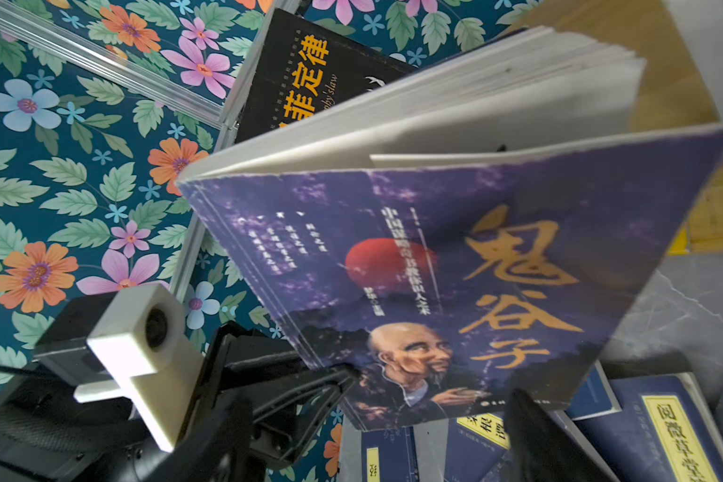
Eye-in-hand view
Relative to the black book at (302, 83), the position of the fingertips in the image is lower.
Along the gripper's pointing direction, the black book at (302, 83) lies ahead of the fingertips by 27cm.
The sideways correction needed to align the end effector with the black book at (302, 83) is 7cm to the left.
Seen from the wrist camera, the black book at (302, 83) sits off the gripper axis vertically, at 7cm up.
